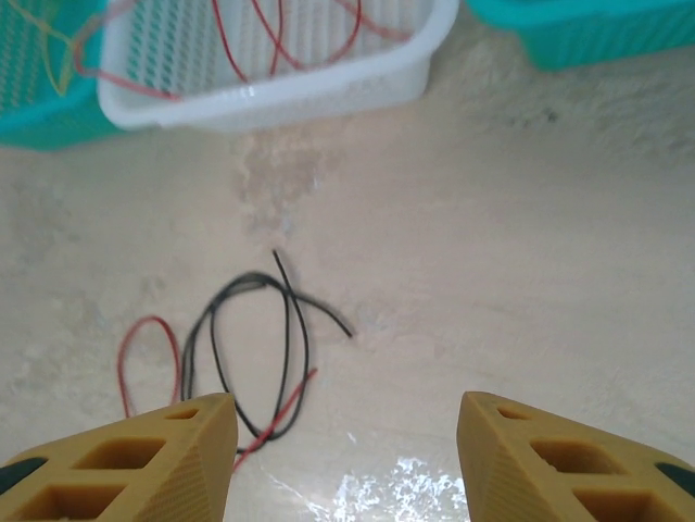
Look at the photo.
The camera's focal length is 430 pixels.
How much distance separates the camera from the spot at pixel 171,501?

63 mm.

What's the distance to the spot at pixel 190,253 from the camera position?

396 mm.

Which has more distance from the camera: the spot at pixel 544,474 or the spot at pixel 165,210?

The spot at pixel 165,210.

Give me the direct distance from the spot at pixel 190,253 to the spot at pixel 165,210.

57 mm.

The spot at pixel 490,390 is it farther from camera than the spot at pixel 36,244? Reply YES or NO.

NO.

Is the spot at pixel 632,94 more distant from the camera than 650 mm? Reply YES or NO.

NO.

